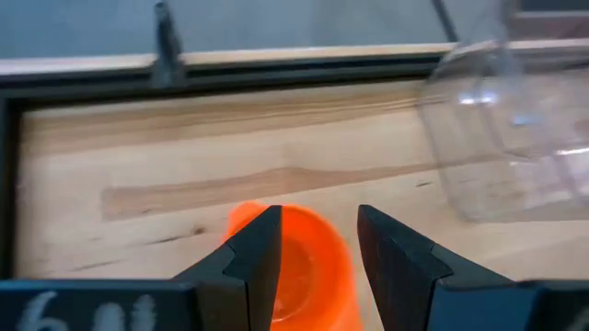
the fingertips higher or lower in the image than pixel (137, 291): Higher.
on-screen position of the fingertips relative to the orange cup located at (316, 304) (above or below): Above.
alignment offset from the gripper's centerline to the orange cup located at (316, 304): Right 4 mm and down 116 mm.
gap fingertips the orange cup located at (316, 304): 140 mm.
